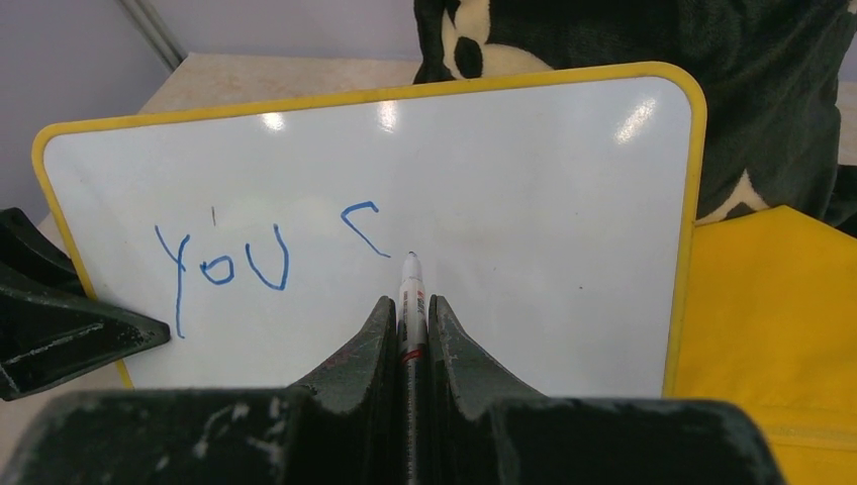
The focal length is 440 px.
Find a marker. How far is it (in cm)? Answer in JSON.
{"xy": [411, 332], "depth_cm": 11.1}
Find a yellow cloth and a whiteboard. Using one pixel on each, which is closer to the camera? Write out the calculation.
Yellow cloth: pixel (769, 333), depth ~ 30.0 cm
Whiteboard: pixel (521, 176), depth ~ 21.0 cm
Comparison: 21.0 < 30.0
Closer to the camera: whiteboard
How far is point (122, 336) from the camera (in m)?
0.26
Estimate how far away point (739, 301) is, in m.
0.32
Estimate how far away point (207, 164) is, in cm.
22.9
